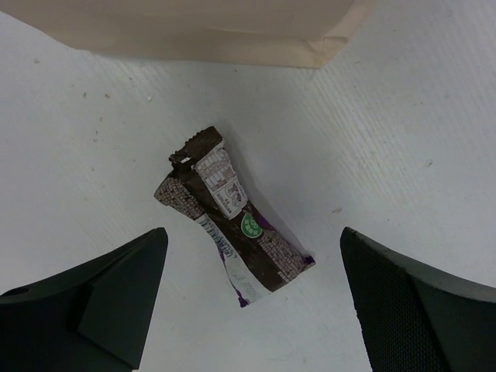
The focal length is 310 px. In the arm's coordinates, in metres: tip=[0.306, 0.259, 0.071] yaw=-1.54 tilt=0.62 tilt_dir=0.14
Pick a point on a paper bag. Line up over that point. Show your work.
Paper bag: pixel (281, 32)
Where the gripper would land: (259, 194)
Gap right in the image ≈ 0.013 m
Gap up in the image ≈ 0.094 m
Image right, in the arm's axes = (cos(yaw), sin(yaw)) = (cos(-1.54), sin(-1.54)) = (0.031, -1.000)
Image up, in the arm's axes = (-sin(yaw), cos(yaw)) = (1.000, 0.031)
Move = gap right × image right + gap up × image up = 0.013 × (0.031, -1.000) + 0.094 × (1.000, 0.031) = (0.094, -0.010) m
New position = tip + move = (0.306, 0.259) + (0.094, -0.010) = (0.400, 0.249) m
Length of the move = √(0.094² + (-0.010)²) = 0.095 m
Already lined up (within 0.02 m)? 0.095 ≥ 0.02, so no
